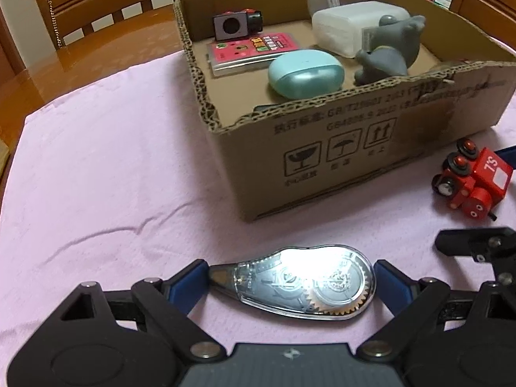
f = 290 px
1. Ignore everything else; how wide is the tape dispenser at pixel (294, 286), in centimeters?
3.6
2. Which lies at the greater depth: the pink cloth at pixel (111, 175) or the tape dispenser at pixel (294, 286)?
pink cloth
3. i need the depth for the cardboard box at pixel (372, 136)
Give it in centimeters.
15.3
